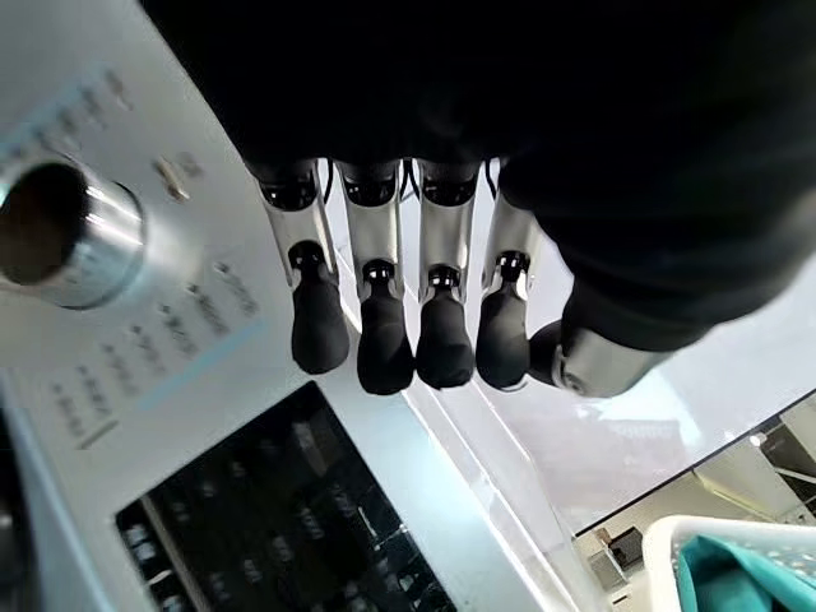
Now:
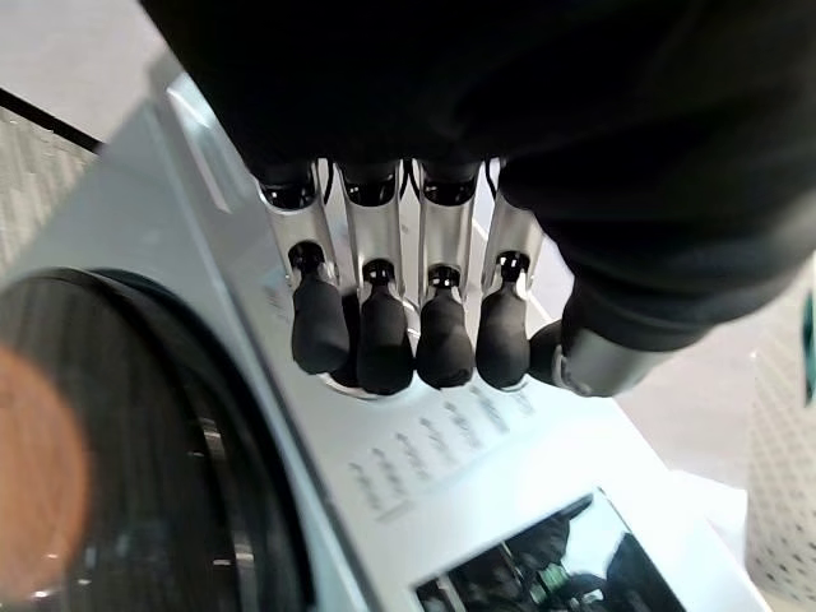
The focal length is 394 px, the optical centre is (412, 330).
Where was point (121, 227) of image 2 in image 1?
out of view
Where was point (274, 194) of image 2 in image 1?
on the gripper
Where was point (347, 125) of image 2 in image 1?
on the gripper
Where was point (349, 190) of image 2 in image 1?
on the gripper
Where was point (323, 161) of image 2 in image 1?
on the gripper
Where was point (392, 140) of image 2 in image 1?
on the gripper
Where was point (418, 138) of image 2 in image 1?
on the gripper
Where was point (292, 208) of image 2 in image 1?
on the gripper
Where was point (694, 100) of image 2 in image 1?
on the gripper
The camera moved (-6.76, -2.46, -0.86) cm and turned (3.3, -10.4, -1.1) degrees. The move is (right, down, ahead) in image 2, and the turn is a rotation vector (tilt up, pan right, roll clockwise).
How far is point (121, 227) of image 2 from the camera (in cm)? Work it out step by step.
Match in image 1: out of view, so can't triangulate
Depth by eye ≈ 33.2 cm
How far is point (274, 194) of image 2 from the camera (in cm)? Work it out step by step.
Match in image 1: it moves with the camera, so can't triangulate
Depth by eye ≈ 10.9 cm
